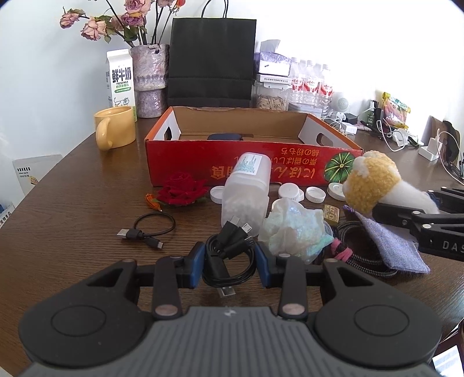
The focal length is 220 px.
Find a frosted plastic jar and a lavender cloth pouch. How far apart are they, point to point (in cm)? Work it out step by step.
Frosted plastic jar: at (246, 188), depth ≈ 19.7 cm
Lavender cloth pouch: at (391, 246), depth ≈ 18.6 cm
Offset in the image plane ≈ 17.5 cm
Depth offset = 19.7 - 18.6 = 1.1 cm
Straight-line distance = √(offset in the image plane² + depth offset²) = √(17.5² + 1.1²) = 17.5 cm
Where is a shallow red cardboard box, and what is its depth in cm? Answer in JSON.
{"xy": [193, 158], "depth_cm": 27.4}
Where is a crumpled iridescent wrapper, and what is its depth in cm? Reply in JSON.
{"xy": [295, 231], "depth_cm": 16.1}
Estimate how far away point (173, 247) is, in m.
0.209
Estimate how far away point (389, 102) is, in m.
0.698
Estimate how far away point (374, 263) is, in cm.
17.5
